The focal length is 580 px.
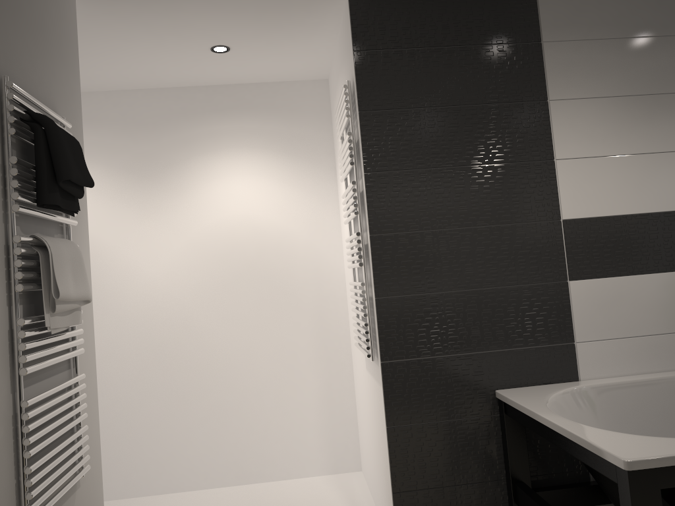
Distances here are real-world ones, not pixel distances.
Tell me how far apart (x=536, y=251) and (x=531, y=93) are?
73cm

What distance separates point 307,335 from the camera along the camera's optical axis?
3.72 meters

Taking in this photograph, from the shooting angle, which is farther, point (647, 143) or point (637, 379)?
point (647, 143)

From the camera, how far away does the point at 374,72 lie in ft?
8.70

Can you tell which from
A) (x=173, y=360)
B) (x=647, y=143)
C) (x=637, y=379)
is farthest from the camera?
(x=173, y=360)

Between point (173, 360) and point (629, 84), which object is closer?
point (629, 84)

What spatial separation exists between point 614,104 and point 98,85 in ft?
9.62

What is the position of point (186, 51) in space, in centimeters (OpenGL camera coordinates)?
(-83, 100, -321)

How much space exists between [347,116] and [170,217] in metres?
1.56

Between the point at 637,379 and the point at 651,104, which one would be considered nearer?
the point at 637,379

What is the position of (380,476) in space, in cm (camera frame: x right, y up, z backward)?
(21, -119, -286)

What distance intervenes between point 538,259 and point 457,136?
2.21ft

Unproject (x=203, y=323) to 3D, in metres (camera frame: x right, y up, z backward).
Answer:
(-0.84, -0.57, -3.67)

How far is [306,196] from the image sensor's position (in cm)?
378

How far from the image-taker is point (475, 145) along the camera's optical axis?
2667mm

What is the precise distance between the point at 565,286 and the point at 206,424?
7.50ft

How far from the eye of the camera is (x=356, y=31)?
2.66 meters

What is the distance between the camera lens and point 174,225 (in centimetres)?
369

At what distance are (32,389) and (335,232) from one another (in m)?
2.26

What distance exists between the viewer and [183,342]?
12.0ft

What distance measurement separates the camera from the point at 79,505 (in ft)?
6.75

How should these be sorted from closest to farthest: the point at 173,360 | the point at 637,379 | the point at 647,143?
the point at 637,379, the point at 647,143, the point at 173,360

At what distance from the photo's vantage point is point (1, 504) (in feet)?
5.01
